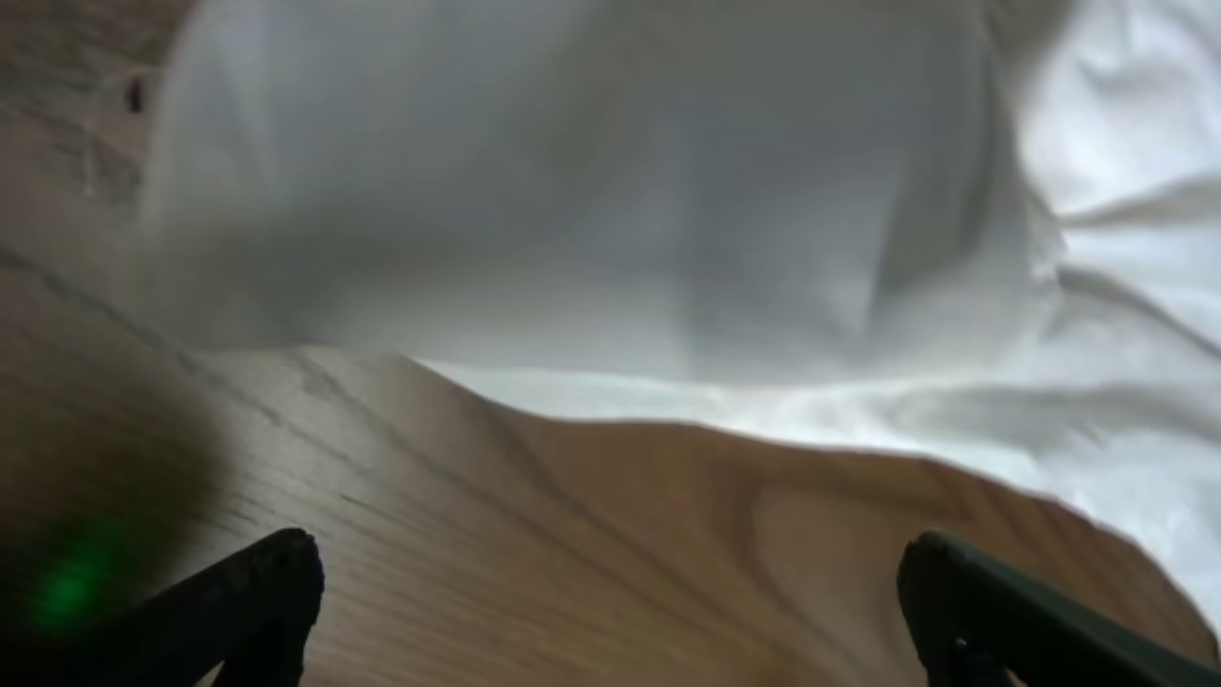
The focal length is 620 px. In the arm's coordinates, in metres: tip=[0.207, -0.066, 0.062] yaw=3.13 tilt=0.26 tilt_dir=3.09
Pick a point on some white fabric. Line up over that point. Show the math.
White fabric: at (1082, 420)
Spot straight below the gripper: (537, 344)
Gap right in the picture ≈ 0.184 m
Gap up in the picture ≈ -0.043 m
Picture right, in the arm's axes = (cos(yaw), sin(yaw)) = (cos(3.13), sin(3.13)) = (-1.000, 0.012)
Picture up, in the arm's axes = (-sin(yaw), cos(yaw)) = (-0.012, -1.000)
Move = gap right × picture right + gap up × picture up = 0.184 × (-1.000, 0.012) + (-0.043) × (-0.012, -1.000) = (-0.183, 0.045) m
New position = tip + move = (0.207, -0.066) + (-0.183, 0.045) = (0.024, -0.021) m
Distance to move = √((-0.183)² + 0.045²) = 0.188 m
Lined up before the move (within 0.02 m)? 0.188 ≥ 0.02, so no
